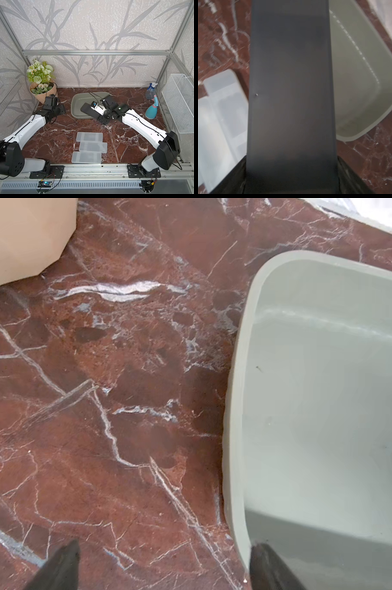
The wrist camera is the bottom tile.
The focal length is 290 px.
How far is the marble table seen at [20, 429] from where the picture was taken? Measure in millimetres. 214mm
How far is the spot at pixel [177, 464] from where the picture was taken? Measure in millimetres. 243mm
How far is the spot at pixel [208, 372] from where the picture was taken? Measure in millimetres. 272mm
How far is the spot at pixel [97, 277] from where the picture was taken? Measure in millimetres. 265mm
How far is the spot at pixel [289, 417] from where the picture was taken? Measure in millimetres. 280mm
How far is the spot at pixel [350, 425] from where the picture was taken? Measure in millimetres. 296mm
